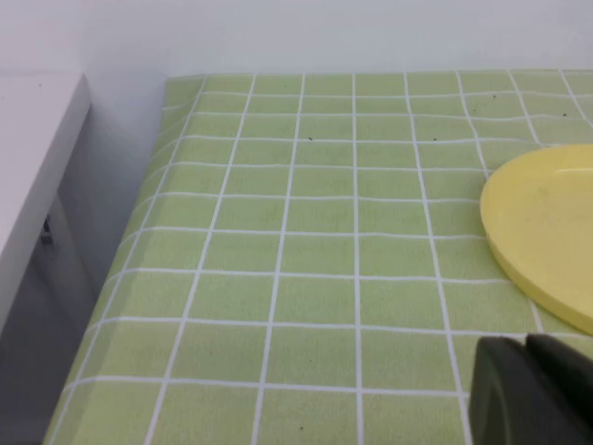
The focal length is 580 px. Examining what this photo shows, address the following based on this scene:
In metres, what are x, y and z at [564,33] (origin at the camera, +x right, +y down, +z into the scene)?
(0.228, -0.160, 0.503)

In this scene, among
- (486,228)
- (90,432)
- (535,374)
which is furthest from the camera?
(486,228)

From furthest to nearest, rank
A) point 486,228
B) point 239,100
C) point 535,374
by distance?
1. point 239,100
2. point 486,228
3. point 535,374

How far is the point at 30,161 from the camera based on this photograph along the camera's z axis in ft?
1.35

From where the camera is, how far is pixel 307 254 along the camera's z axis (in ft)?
1.12

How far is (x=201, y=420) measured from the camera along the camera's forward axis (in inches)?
9.99

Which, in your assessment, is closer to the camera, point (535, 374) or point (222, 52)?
point (535, 374)

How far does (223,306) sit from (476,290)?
13.8cm

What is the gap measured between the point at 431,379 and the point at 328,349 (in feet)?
0.17

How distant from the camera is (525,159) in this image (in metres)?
0.41

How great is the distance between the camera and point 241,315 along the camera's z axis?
0.993 feet

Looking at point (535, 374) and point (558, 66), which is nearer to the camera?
point (535, 374)

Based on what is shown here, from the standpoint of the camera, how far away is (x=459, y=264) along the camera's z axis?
33.5cm

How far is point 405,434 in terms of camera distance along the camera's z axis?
25.0cm

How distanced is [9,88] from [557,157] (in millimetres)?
445

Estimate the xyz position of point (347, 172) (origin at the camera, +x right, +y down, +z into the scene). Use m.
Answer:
(0.036, -0.035, 0.410)

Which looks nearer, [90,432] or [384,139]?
[90,432]

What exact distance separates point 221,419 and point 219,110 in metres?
0.29

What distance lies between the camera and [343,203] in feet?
1.25

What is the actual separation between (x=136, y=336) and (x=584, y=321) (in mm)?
226

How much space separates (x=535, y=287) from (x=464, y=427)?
96 millimetres

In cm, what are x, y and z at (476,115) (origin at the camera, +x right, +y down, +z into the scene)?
(14.4, -8.6, 47.0)

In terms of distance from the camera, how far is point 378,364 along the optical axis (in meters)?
0.28
